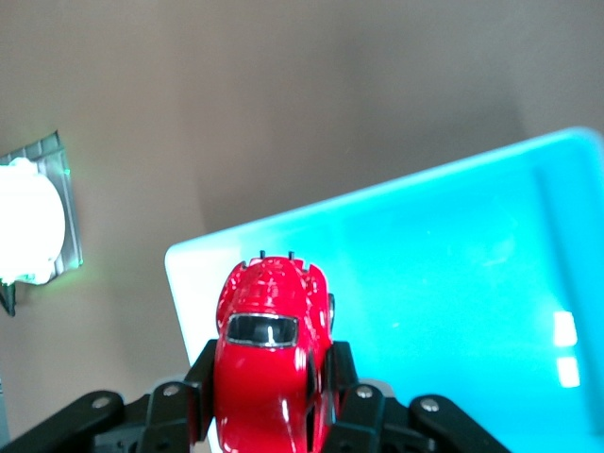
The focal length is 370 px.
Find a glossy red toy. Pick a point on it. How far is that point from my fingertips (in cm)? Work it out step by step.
Where the fingertips would meet: at (280, 360), depth ~ 16.4 cm
Glossy red toy: at (274, 405), depth ~ 11.8 cm
Ahead = object depth - fingertip depth = 11.8 - 16.4 = -4.6 cm
Right of the fingertips ~ 0.1 cm
Down from the fingertips ~ -0.2 cm
Total distance = sqrt(ahead**2 + right**2 + down**2) = sqrt((-4.6)**2 + 0.1**2 + (-0.2)**2) = 4.6 cm
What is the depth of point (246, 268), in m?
0.14
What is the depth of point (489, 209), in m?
0.28
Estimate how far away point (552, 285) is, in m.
0.27
